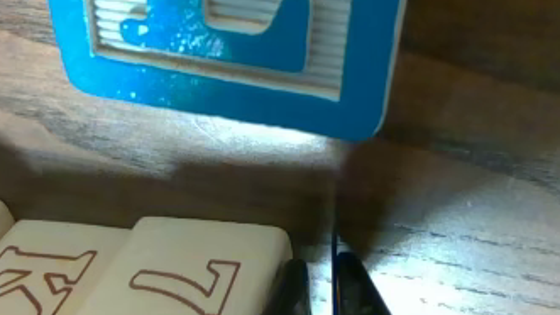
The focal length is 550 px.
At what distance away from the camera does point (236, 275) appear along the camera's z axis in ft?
0.295

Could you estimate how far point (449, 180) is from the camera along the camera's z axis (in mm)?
85

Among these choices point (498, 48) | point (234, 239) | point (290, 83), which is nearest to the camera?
point (290, 83)

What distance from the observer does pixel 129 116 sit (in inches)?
3.69

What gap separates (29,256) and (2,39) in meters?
0.039

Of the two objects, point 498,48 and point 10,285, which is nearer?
point 498,48

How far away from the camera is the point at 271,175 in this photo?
9.3cm

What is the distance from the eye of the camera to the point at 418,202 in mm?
89

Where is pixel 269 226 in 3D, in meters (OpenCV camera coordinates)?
(-0.002, 0.012, 0.101)

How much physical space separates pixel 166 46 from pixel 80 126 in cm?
5.8

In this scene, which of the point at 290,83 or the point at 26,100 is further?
the point at 26,100

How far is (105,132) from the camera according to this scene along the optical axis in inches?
3.84

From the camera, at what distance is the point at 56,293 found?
3.74 inches

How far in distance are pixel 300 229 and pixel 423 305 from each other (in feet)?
0.090

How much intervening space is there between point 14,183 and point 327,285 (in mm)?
65

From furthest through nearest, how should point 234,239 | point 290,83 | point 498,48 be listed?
point 234,239 → point 498,48 → point 290,83

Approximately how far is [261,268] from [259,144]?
0.020m

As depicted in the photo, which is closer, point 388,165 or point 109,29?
point 109,29

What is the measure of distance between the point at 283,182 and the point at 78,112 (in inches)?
1.48

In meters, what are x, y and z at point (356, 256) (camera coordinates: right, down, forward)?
(0.012, 0.016, 0.090)

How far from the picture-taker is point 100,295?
0.290 feet

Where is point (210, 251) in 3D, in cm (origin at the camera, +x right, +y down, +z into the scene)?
(-1.1, 1.6, 9.5)

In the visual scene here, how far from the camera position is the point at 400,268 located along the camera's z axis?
0.099m
